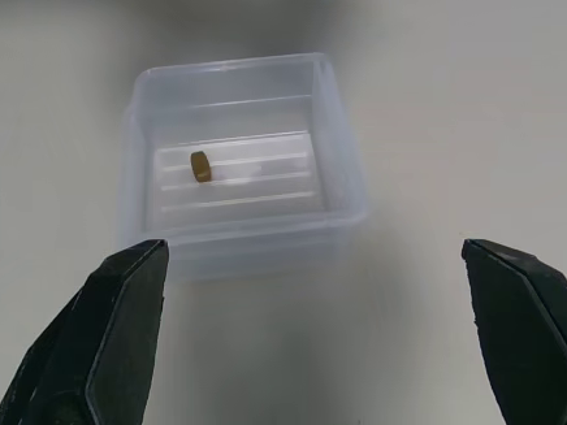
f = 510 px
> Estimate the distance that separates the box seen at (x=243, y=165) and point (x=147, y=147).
5 cm
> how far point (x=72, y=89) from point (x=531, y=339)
30 cm
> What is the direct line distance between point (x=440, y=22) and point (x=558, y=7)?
8 cm
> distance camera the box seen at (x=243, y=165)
27 cm
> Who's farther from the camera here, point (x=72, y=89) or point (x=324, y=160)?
Point (x=72, y=89)
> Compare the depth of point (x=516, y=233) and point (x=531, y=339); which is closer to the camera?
Point (x=531, y=339)
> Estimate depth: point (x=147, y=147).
28 cm
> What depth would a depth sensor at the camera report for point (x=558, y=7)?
34 cm
